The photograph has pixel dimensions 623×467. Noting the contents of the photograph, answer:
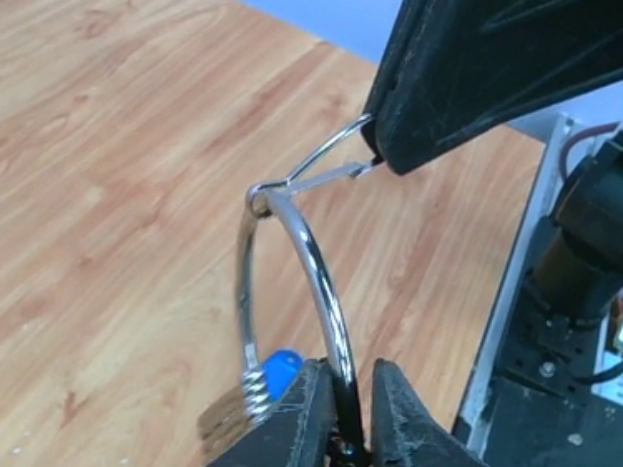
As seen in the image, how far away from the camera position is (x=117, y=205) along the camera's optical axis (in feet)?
1.716

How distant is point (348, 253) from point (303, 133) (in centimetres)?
14.6

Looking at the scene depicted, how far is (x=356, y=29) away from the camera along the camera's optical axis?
32.96 inches

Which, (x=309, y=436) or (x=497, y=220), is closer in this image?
(x=309, y=436)

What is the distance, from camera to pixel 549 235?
614mm

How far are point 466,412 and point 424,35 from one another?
1.162 ft

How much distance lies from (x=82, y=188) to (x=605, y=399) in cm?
40.3

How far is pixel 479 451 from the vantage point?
1.447 feet

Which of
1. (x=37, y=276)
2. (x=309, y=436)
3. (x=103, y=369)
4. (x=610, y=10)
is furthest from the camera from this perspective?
(x=37, y=276)

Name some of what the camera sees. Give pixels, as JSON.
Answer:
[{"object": "keyring", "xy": [299, 243]}]

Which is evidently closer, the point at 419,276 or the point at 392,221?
the point at 419,276

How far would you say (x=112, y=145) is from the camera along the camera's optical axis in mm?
569

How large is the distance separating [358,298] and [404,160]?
35.2 cm

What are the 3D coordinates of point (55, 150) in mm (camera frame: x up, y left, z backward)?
(60, 188, -549)

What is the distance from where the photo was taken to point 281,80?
70.1 cm

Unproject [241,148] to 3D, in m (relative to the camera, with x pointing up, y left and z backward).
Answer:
(0.069, 0.057, -0.609)

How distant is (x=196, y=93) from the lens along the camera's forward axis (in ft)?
2.130

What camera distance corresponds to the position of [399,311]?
1.692 ft
